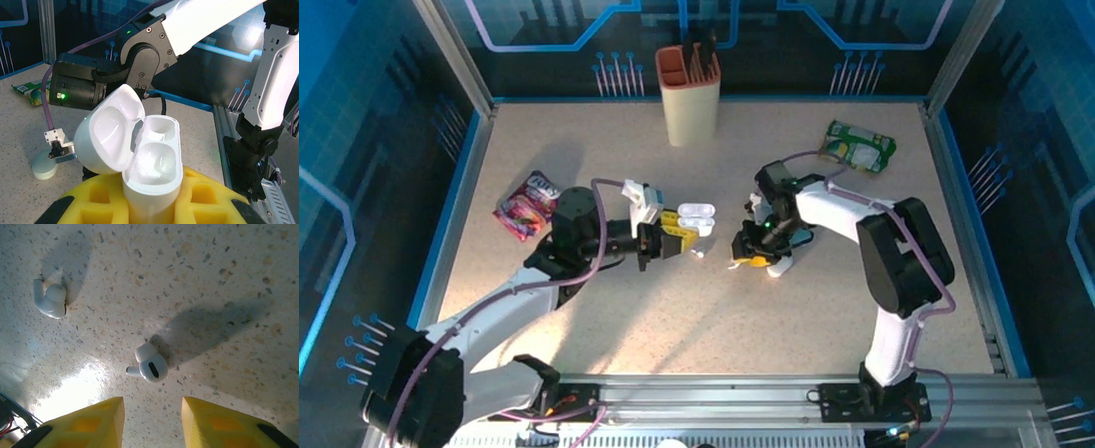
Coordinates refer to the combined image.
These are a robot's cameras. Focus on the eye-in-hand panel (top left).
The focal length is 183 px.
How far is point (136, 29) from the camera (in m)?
0.210
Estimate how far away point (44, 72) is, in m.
0.677
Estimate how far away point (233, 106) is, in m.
0.730
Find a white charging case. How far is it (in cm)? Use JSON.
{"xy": [151, 160], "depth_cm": 7.2}
